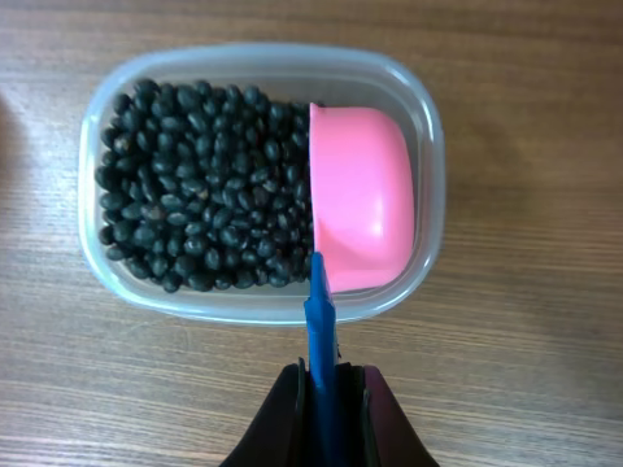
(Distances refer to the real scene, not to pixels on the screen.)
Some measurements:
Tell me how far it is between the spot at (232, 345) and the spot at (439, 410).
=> 0.129 m
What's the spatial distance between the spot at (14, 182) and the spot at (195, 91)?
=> 0.161 m
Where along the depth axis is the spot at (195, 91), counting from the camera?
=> 0.194 m
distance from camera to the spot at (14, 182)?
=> 0.275 m
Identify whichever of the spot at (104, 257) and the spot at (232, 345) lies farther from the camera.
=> the spot at (232, 345)
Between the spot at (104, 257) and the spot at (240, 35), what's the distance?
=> 0.157 m
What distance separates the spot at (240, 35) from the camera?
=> 0.260 m
